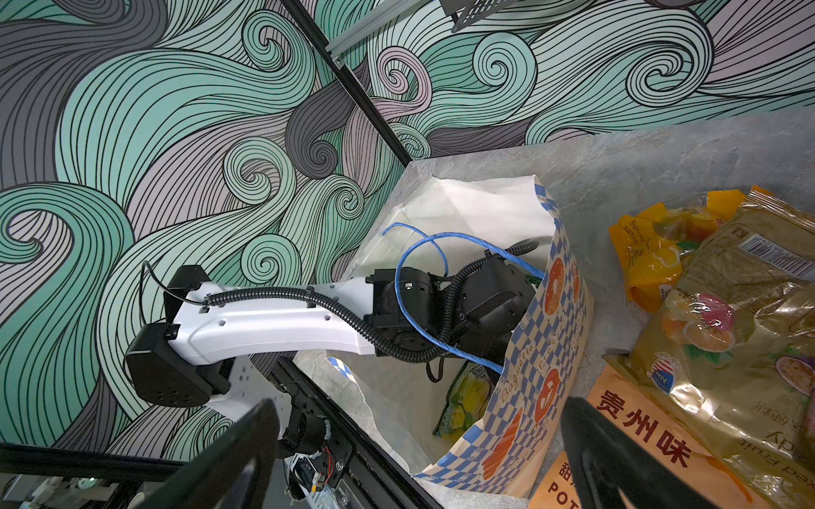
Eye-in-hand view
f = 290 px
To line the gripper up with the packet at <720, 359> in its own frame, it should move 30.2 cm right and 13.1 cm down.
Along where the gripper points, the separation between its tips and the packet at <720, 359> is 14.4 cm.
